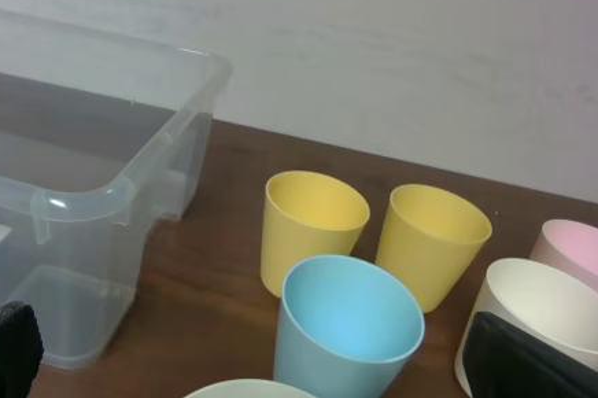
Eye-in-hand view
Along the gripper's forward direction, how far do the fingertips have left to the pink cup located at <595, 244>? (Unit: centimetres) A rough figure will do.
around 22 centimetres
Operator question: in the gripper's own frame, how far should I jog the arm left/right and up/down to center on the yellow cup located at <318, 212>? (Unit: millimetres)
57 millimetres to the right; 98 millimetres down
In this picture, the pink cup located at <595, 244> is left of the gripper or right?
right
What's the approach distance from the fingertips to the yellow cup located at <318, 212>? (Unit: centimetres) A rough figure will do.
around 24 centimetres
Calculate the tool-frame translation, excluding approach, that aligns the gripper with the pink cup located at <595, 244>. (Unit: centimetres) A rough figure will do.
27 centimetres to the right; 12 centimetres down
